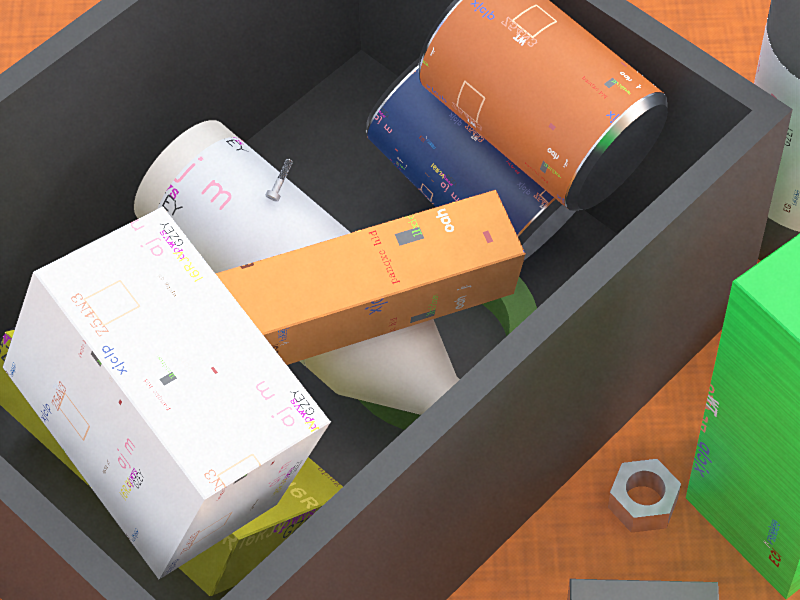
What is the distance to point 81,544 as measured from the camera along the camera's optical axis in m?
0.82

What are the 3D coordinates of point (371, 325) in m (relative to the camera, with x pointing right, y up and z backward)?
(-0.014, -0.012, -0.951)

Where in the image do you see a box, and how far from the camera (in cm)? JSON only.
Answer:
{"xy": [161, 390], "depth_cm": 79.7}

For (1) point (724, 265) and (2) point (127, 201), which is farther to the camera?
(2) point (127, 201)

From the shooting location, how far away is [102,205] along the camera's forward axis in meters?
1.08

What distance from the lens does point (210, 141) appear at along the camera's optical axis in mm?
1015

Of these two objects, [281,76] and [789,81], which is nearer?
[789,81]

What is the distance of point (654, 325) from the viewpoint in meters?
0.98

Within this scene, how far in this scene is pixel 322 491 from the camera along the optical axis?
0.98m

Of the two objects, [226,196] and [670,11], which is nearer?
[226,196]

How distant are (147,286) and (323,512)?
0.397 ft

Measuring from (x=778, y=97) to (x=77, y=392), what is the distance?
397mm

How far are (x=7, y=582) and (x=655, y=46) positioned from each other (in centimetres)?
41.3

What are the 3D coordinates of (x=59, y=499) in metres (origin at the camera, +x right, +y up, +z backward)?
(-0.178, -0.104, -1.020)

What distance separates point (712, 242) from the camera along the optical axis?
0.97 meters

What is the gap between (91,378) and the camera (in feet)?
2.66

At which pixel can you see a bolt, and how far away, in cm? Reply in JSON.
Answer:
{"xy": [279, 182], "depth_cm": 99.6}

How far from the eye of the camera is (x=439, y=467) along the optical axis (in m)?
0.87

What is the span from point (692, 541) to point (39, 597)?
332mm
